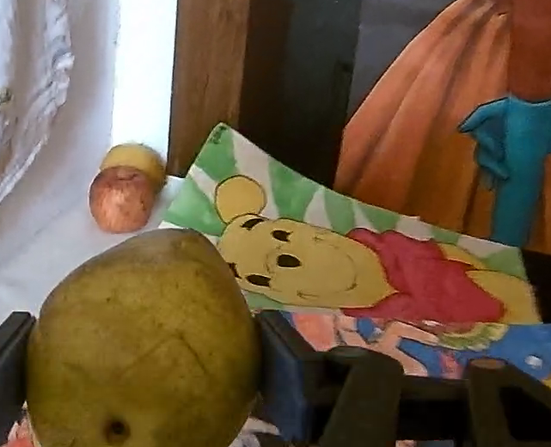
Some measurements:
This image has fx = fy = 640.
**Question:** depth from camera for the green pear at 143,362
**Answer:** 11.9 cm

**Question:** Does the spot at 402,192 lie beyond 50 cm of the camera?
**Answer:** Yes

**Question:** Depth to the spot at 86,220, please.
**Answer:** 61.8 cm

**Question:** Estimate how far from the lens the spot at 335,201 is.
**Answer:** 70.5 cm

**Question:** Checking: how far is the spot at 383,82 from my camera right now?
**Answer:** 84.5 cm

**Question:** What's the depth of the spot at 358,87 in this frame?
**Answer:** 85.6 cm

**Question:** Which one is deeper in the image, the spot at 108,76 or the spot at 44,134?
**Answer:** The spot at 108,76

